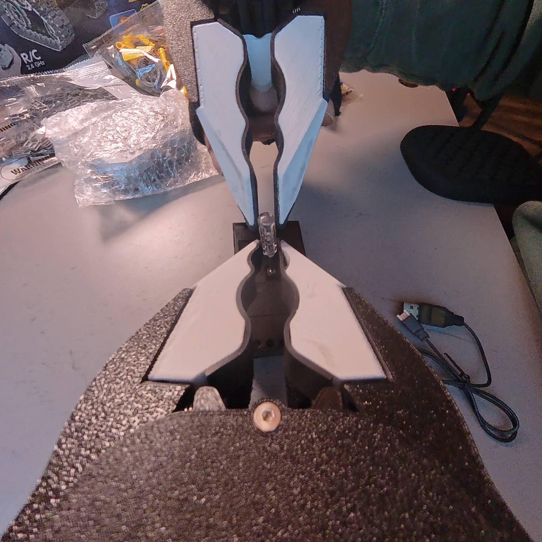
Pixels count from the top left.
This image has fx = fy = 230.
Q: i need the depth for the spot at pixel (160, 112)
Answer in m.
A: Depth: 0.228 meters.
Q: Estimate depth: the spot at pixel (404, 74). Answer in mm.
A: Looks like 230 millimeters.
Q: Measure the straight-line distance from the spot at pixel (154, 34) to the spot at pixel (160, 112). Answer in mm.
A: 192 millimeters or so.
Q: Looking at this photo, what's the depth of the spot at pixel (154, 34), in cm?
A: Approximately 31.5 centimeters.
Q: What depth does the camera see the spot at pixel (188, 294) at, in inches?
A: Roughly 3.7 inches from the viewpoint.
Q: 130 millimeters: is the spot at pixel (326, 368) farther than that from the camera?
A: Nope
